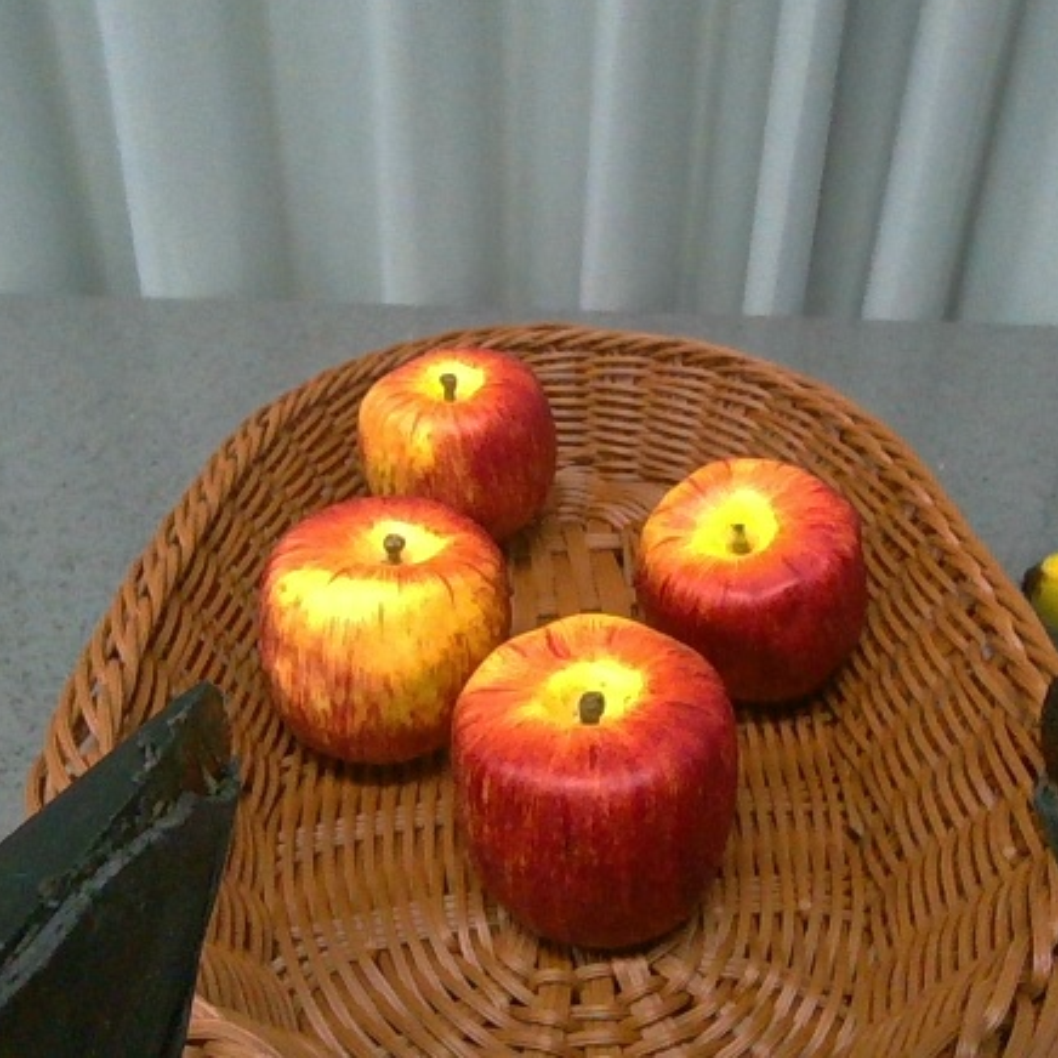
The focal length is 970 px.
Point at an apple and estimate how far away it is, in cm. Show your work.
Position in the image: (593, 731)
Edge pixels: (594, 615), (594, 947)
Apparent size = 947 − 615 = 332 px
Actual size ≈ 7.5 cm
Distance from the camera = focal length × actual size / apparent size = 970 × 7.5 / 332 = 21.9 cm
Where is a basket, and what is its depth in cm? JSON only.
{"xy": [884, 918], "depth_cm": 22.9}
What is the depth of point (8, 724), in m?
0.305
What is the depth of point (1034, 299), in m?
0.637
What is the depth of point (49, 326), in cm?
61.6
